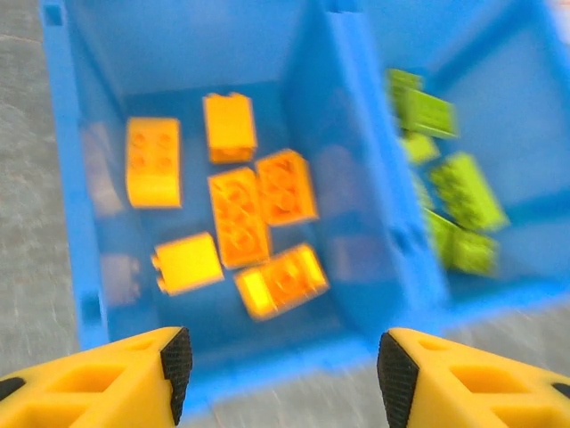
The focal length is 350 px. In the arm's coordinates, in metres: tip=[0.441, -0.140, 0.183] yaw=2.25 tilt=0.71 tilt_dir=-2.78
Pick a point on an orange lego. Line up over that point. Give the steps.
Orange lego: at (153, 137)
Going straight down, the gripper lands at: (229, 312)
Gap right in the image ≈ -0.055 m
Gap up in the image ≈ 0.114 m
Image right, in the arm's axes = (cos(yaw), sin(yaw)) = (cos(2.25), sin(2.25)) = (-0.628, 0.778)
Image up, in the arm's axes = (-sin(yaw), cos(yaw)) = (-0.778, -0.628)
Move = gap right · image right + gap up · image up = -0.055 · (-0.628, 0.778) + 0.114 · (-0.778, -0.628) = (-0.054, -0.114) m
Target = tip + move = (0.441, -0.140) + (-0.054, -0.114) = (0.387, -0.254) m
Distance to move = √((-0.054)² + (-0.114)²) = 0.126 m
Already lined up (within 0.02 m)? 0.126 ≥ 0.02, so no
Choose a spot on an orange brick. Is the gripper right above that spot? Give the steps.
Orange brick: at (288, 196)
Going straight down, the gripper lands at: (229, 312)
Gap right in the image ≈ 0.038 m
Gap up in the image ≈ 0.081 m
Image right, in the arm's axes = (cos(yaw), sin(yaw)) = (cos(2.25), sin(2.25)) = (-0.628, 0.778)
Image up, in the arm's axes = (-sin(yaw), cos(yaw)) = (-0.778, -0.628)
Move = gap right · image right + gap up · image up = 0.038 · (-0.628, 0.778) + 0.081 · (-0.778, -0.628) = (-0.087, -0.021) m
Target = tip + move = (0.441, -0.140) + (-0.087, -0.021) = (0.354, -0.161) m
Distance to move = √((-0.087)² + (-0.021)²) = 0.089 m
Lined up (within 0.02 m)? 0.089 ≥ 0.02, so no
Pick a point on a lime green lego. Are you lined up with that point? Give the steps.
Lime green lego: at (458, 178)
Going straight down, the gripper lands at: (229, 312)
Gap right in the image ≈ 0.180 m
Gap up in the image ≈ 0.102 m
Image right, in the arm's axes = (cos(yaw), sin(yaw)) = (cos(2.25), sin(2.25)) = (-0.628, 0.778)
Image up, in the arm's axes = (-sin(yaw), cos(yaw)) = (-0.778, -0.628)
Move = gap right · image right + gap up · image up = 0.180 · (-0.628, 0.778) + 0.102 · (-0.778, -0.628) = (-0.192, 0.076) m
Target = tip + move = (0.441, -0.140) + (-0.192, 0.076) = (0.249, -0.064) m
Distance to move = √((-0.192)² + 0.076²) = 0.206 m
Lined up (within 0.02 m)? 0.206 ≥ 0.02, so no
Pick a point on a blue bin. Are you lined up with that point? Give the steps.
Blue bin: at (309, 60)
Going straight down, the gripper lands at: (229, 312)
Gap right in the image ≈ 0.042 m
Gap up in the image ≈ 0.162 m
Image right, in the arm's axes = (cos(yaw), sin(yaw)) = (cos(2.25), sin(2.25)) = (-0.628, 0.778)
Image up, in the arm's axes = (-sin(yaw), cos(yaw)) = (-0.778, -0.628)
Move = gap right · image right + gap up · image up = 0.042 · (-0.628, 0.778) + 0.162 · (-0.778, -0.628) = (-0.152, -0.069) m
Target = tip + move = (0.441, -0.140) + (-0.152, -0.069) = (0.289, -0.209) m
Distance to move = √((-0.152)² + (-0.069)²) = 0.167 m
Lined up (within 0.02 m)? 0.167 ≥ 0.02, so no
